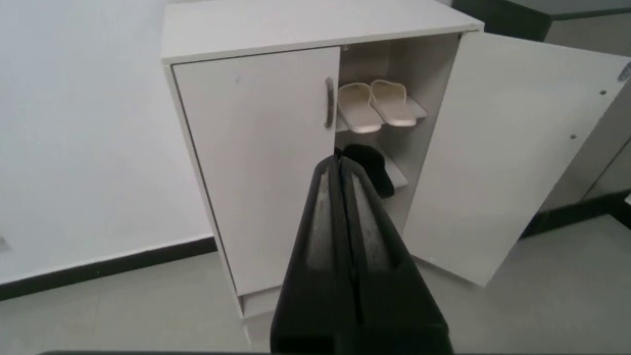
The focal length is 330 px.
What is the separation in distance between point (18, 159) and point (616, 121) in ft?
5.42

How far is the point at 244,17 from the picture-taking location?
0.61 m

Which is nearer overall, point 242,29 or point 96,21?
point 242,29

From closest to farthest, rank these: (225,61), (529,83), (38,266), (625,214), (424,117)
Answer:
1. (225,61)
2. (529,83)
3. (424,117)
4. (38,266)
5. (625,214)

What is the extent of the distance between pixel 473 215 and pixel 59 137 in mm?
1055

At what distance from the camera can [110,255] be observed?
1.11 metres

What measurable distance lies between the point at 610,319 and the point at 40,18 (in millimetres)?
1793

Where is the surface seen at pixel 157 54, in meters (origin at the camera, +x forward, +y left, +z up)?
(0.757, 0.360, 0.281)

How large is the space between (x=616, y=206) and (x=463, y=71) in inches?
52.25

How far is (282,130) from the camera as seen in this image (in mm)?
618

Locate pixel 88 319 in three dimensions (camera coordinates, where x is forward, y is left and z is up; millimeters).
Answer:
(1046, 728, -457)

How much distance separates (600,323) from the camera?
1.11 meters

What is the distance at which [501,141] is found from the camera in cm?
71.8

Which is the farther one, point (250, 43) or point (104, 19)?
point (104, 19)

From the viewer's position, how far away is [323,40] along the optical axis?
53.1cm

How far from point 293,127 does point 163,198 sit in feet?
2.00

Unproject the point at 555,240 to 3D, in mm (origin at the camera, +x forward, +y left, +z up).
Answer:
(1349, -973, -255)

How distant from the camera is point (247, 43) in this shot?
51.2 centimetres

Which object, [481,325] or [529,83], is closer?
[529,83]

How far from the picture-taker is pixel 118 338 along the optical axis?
1.01 m

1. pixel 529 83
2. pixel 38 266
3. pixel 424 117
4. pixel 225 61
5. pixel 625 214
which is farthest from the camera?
pixel 625 214

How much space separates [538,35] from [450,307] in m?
0.85

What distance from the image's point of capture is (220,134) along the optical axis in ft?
1.89
